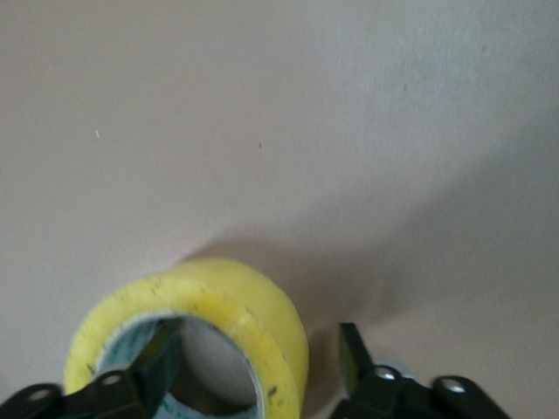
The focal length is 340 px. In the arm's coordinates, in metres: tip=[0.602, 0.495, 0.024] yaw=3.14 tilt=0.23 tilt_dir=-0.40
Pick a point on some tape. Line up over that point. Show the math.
Tape: at (228, 298)
Where the gripper would land: (259, 333)
Offset right in the picture ~ -0.007 m
Offset up in the picture ~ 0.024 m
Picture right, in the arm's axes = (cos(yaw), sin(yaw)) = (cos(3.14), sin(3.14)) = (-1.000, 0.002)
Picture up, in the arm's axes = (-sin(yaw), cos(yaw)) = (-0.002, -1.000)
Move = offset right * picture right + offset up * picture up = -0.007 * (-1.000, 0.002) + 0.024 * (-0.002, -1.000) = (0.007, -0.024) m
New position = tip + move = (0.602, 0.495) + (0.007, -0.024) = (0.609, 0.471) m
Distance to move = sqrt(0.007**2 + (-0.024)**2) = 0.025 m
Lined up to begin with (within 0.02 m)? 0.025 >= 0.02, so no
